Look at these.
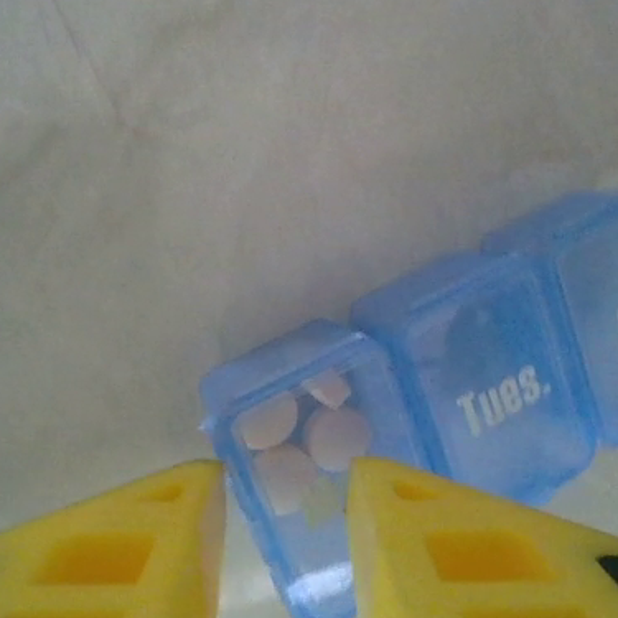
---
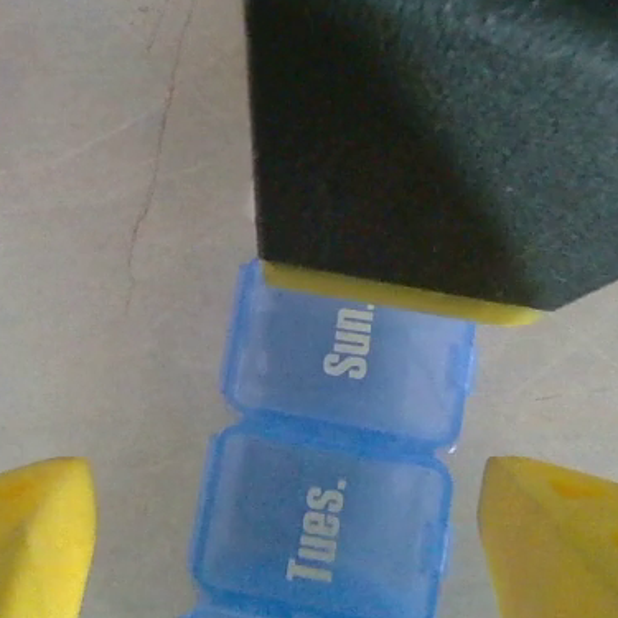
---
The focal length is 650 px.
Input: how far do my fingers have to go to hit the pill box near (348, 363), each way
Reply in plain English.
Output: Relative to the jaws and in their own frame, the pill box near (348, 363) is 10 mm to the right, 10 mm up and 18 mm forward.
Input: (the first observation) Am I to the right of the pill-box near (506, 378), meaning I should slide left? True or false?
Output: false
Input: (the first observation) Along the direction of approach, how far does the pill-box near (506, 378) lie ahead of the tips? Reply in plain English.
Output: Along the tool axis, the pill-box near (506, 378) sits beyond the tool tip by 14 mm.
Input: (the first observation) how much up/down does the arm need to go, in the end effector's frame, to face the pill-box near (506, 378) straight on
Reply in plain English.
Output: Looking through the wrist camera, the vertical separation between the gripper's forward line and the pill-box near (506, 378) is 9 mm up.
